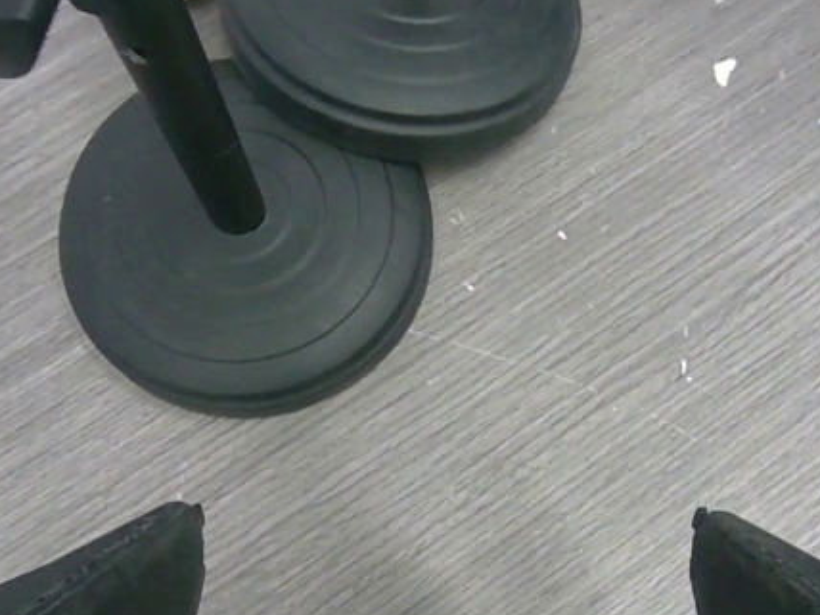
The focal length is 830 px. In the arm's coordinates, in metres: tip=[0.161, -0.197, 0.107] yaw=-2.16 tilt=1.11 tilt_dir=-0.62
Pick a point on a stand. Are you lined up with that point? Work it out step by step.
Stand: pixel (407, 58)
Where the gripper would land if it went straight down: (431, 565)
Gap right in the image ≈ -0.008 m
Gap up in the image ≈ 0.142 m
Image right, in the arm's axes = (cos(yaw), sin(yaw)) = (cos(-2.16), sin(-2.16)) = (-0.556, -0.831)
Image up, in the arm's axes = (-sin(yaw), cos(yaw)) = (0.831, -0.556)
Move = gap right × image right + gap up × image up = -0.008 × (-0.556, -0.831) + 0.142 × (0.831, -0.556) = (0.122, -0.072) m
Goal = tip + move = (0.161, -0.197) + (0.122, -0.072) = (0.283, -0.269) m
Length of the move = √(0.122² + (-0.072)²) = 0.142 m
Lined up (within 0.02 m)? 0.142 ≥ 0.02, so no
